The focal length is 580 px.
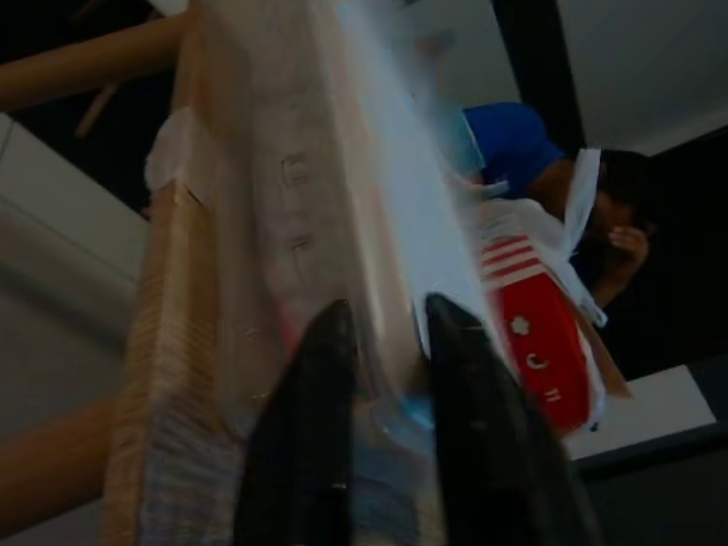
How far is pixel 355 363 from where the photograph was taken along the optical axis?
0.090 m

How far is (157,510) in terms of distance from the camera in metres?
0.106

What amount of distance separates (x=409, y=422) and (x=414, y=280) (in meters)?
0.031

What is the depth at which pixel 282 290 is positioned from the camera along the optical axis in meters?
0.125

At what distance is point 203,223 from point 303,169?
0.115 ft

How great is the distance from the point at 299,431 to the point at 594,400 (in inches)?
14.15

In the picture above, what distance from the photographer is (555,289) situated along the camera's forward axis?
14.90 inches

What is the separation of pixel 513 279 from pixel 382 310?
0.984 feet

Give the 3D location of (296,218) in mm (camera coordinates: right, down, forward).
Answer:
(-15, -13, 131)

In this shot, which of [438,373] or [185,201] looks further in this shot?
[185,201]

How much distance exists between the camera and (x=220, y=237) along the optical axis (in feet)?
0.499

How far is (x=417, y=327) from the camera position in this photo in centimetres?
10.7

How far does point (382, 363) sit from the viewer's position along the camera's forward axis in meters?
0.098

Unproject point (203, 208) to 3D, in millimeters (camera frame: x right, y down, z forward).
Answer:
(-44, -18, 154)

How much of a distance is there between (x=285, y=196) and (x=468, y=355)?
6.8 centimetres

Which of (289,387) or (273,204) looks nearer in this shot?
(289,387)

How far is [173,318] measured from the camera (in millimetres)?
137

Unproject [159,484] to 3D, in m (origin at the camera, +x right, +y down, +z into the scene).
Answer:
(-0.039, 0.040, 0.109)

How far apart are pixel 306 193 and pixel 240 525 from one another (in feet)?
0.265

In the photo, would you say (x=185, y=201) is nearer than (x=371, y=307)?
No

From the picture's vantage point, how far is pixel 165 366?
4.98 inches
